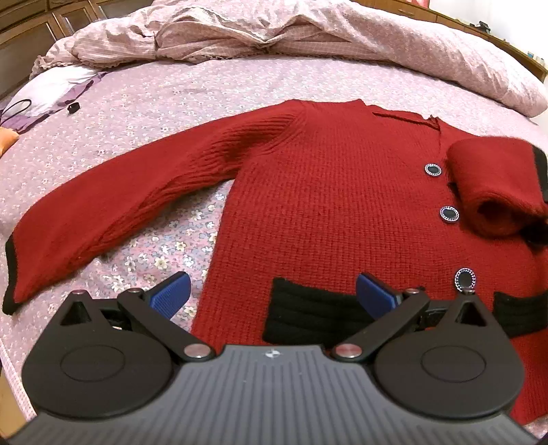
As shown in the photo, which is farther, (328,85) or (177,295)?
(328,85)

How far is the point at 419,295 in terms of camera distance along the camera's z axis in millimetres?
86

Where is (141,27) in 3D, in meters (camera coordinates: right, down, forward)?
(-0.400, -0.568, 0.542)

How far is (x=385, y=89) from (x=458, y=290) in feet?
1.435

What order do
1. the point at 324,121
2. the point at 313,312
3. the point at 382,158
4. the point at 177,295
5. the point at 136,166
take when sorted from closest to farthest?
the point at 177,295
the point at 313,312
the point at 136,166
the point at 382,158
the point at 324,121

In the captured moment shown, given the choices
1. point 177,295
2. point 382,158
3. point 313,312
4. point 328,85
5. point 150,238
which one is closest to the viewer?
point 177,295

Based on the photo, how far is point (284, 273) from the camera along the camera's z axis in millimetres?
182

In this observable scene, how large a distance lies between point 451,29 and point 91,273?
3.483 feet

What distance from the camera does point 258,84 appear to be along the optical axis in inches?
17.23

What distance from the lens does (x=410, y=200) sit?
8.86 inches

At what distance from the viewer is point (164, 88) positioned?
432mm

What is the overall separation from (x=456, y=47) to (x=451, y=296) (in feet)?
2.469

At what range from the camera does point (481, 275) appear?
171mm

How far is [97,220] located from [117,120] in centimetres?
25.0

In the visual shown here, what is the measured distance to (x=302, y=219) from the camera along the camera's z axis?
0.205 metres

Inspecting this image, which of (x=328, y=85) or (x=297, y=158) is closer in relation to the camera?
(x=297, y=158)

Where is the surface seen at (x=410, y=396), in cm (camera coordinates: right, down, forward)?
(3.0, 4.0, 4.0)

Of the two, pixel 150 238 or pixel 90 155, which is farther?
pixel 90 155

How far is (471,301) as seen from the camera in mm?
72

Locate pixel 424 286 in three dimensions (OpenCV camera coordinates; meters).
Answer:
(0.119, 0.056, 0.173)

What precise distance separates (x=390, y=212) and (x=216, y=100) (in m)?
0.316

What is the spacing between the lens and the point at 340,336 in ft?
0.522

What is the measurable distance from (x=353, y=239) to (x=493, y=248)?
16.0 centimetres
